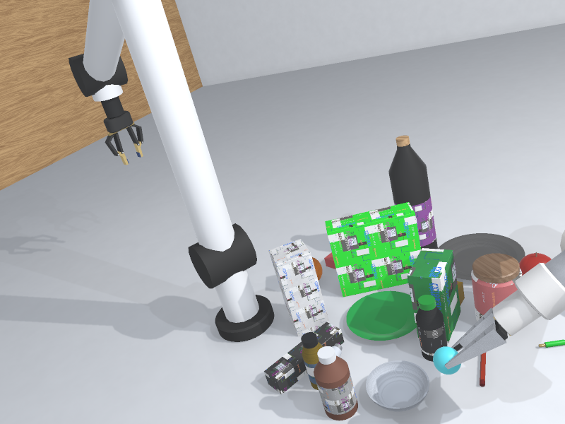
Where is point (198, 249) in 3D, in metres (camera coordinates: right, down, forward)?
(-0.178, 0.079, 1.044)

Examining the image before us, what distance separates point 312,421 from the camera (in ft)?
2.86

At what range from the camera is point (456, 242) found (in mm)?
1230

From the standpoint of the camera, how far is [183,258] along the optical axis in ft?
5.14

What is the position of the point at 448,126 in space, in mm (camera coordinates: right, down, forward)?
(682, -351, 2018)

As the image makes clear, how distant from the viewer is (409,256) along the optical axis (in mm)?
1123

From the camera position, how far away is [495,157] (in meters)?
1.65

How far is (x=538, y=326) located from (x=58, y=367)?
1.09 metres

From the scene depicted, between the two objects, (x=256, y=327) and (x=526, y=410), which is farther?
(x=256, y=327)

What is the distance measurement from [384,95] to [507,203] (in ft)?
4.85

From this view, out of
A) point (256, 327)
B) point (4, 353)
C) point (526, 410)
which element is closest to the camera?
point (526, 410)

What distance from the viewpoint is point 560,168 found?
146.2cm

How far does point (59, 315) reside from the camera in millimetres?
1442

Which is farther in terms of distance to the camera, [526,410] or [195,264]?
[195,264]

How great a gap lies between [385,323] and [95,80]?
3.085 feet

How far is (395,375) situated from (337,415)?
135mm

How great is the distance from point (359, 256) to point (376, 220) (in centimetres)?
9.7

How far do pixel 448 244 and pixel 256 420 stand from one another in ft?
2.11

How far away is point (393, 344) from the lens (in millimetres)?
989

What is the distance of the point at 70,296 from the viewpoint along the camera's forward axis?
153.3cm

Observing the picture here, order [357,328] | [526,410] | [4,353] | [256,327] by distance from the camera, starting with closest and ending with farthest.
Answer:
[526,410] < [357,328] < [256,327] < [4,353]

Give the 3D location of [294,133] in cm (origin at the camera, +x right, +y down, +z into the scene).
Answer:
(6.3, -39.7, 249.0)
